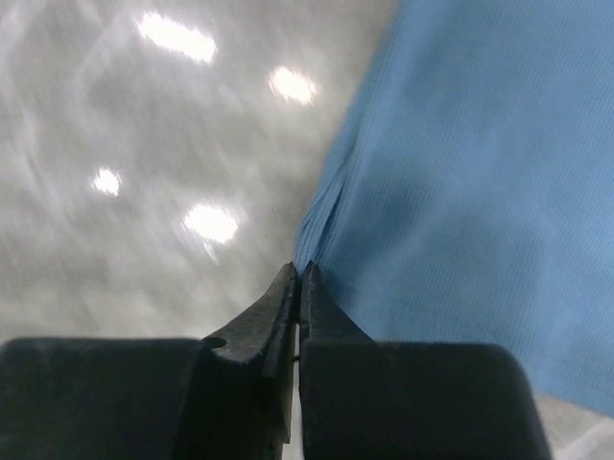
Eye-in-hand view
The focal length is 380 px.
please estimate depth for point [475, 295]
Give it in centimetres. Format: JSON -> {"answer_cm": 14.8}
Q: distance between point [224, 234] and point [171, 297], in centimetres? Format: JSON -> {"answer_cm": 3.6}
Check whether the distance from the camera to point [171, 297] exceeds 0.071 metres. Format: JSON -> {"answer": true}
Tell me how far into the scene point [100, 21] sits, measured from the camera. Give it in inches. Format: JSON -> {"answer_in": 5.4}
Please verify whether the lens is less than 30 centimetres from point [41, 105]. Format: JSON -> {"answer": true}
